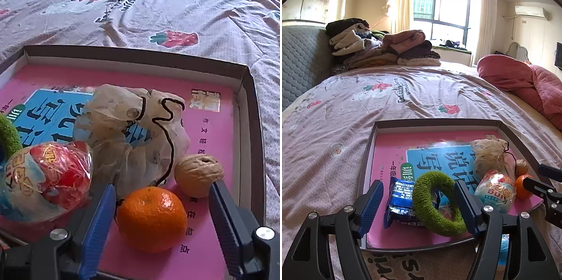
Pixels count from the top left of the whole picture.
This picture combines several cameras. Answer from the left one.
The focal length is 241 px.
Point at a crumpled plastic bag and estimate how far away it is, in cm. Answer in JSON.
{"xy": [135, 134], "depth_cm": 17.3}
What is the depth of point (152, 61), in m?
0.271
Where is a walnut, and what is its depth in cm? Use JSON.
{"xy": [199, 171], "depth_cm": 15.0}
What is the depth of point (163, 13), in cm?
42.3
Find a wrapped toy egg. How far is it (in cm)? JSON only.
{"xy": [45, 181], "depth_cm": 11.9}
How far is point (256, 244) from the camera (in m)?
0.072
